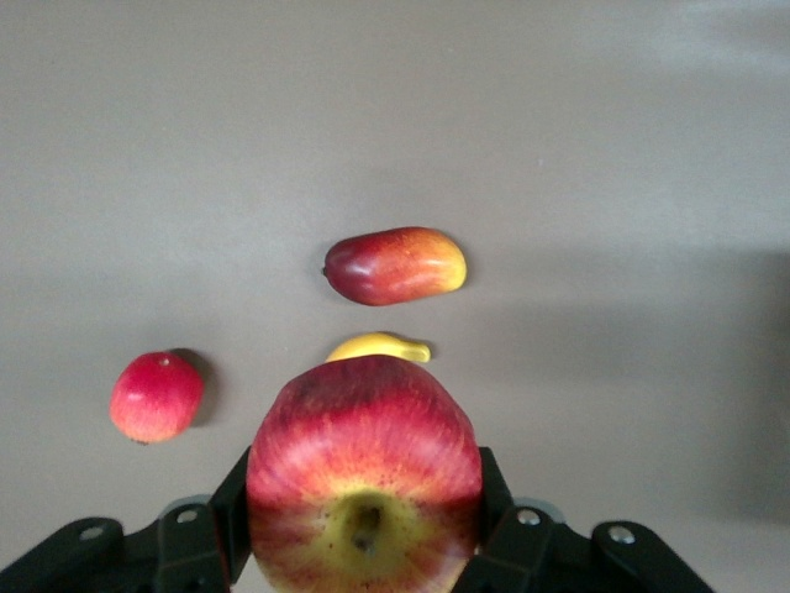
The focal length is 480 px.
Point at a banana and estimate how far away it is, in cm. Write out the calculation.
Position in the image: (377, 342)
Edge pixels: (337, 347), (427, 347)
Apparent size = 427 - 337 = 90 px
Real size ~ 8.2 cm
Depth = focal length * real size / apparent size = 480 * 8.2 / 90 = 43.7 cm
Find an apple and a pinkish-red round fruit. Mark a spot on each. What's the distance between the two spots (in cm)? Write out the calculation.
Apple: pixel (365, 481), depth ~ 12.0 cm
Pinkish-red round fruit: pixel (157, 394), depth ~ 41.0 cm
Gap across the image ~ 20.3 cm
Depth gap = 41.0 - 12.0 = 29.0 cm
Total distance = sqrt(gap across the image**2 + depth gap**2) = sqrt(20.3**2 + 29.0**2) = 35.4 cm
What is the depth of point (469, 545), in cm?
12.7
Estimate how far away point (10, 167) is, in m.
0.455
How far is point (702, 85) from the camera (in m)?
0.419
